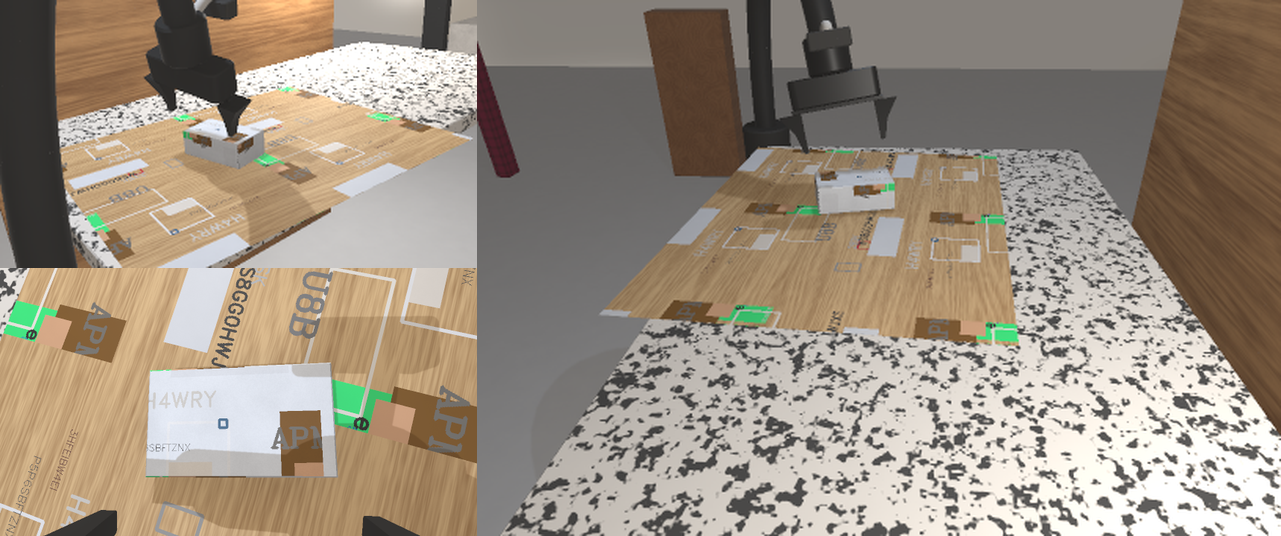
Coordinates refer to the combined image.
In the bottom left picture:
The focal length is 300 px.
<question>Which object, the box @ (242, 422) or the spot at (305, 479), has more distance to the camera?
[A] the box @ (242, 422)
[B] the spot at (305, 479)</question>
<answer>B</answer>
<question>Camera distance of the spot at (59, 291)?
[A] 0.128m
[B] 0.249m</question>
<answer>B</answer>
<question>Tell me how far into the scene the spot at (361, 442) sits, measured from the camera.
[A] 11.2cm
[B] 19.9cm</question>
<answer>B</answer>
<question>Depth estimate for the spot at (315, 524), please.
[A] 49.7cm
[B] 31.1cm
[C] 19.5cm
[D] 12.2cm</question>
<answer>C</answer>
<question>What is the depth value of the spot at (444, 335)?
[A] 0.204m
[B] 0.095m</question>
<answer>A</answer>
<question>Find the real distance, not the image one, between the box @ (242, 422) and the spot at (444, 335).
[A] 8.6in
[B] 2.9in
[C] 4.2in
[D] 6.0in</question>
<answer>D</answer>
